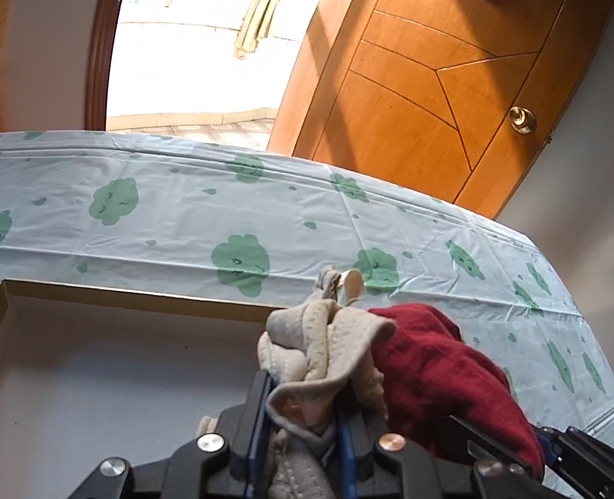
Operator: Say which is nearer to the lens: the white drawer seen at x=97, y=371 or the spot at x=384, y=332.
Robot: the spot at x=384, y=332
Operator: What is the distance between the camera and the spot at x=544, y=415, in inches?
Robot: about 8.7 inches
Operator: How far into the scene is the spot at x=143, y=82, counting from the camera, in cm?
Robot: about 194.2 centimeters
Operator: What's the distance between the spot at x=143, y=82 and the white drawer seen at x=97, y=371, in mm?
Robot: about 2474 millimeters
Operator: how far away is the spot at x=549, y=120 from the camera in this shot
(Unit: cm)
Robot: about 54.1 centimeters
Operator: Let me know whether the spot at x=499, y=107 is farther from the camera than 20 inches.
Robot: yep
